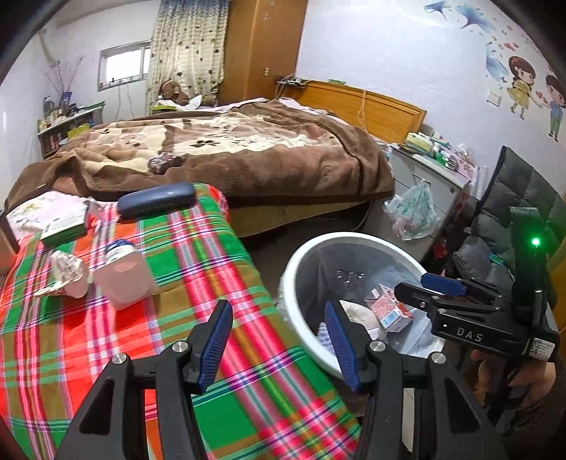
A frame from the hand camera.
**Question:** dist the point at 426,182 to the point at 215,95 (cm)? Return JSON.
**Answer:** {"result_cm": 245.0}

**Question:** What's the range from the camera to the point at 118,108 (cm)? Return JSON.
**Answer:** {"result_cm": 152.5}

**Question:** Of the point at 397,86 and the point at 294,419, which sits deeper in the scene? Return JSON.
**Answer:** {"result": "point at 397,86"}

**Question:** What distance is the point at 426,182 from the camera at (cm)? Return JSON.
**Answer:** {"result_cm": 75.6}

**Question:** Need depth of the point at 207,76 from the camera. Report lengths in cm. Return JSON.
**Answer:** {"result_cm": 182.3}

